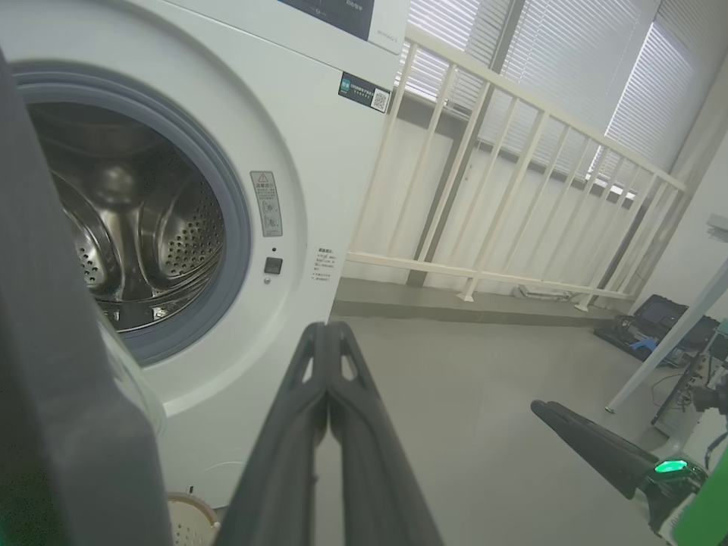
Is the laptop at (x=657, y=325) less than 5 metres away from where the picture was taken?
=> Yes
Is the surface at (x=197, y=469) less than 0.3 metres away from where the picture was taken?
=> No
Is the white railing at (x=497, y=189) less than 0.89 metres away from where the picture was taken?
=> No
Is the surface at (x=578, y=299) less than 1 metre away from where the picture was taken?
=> No
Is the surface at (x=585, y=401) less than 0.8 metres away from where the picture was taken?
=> No
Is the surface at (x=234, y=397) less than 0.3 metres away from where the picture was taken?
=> No
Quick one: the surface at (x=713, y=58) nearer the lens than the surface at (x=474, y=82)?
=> No
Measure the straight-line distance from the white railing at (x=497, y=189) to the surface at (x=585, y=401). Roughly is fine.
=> Approximately 0.8 metres
